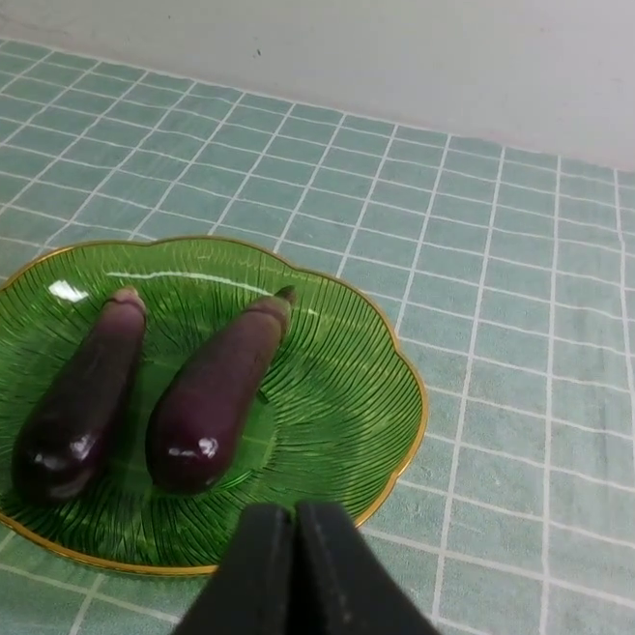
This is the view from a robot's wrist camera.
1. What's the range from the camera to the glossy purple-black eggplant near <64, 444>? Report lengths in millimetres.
406 mm
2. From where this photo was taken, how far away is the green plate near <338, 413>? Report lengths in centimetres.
48.8 cm
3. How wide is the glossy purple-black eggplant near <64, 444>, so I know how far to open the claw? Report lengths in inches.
1.6 in
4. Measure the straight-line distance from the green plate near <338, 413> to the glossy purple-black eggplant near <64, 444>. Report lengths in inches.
6.2 in
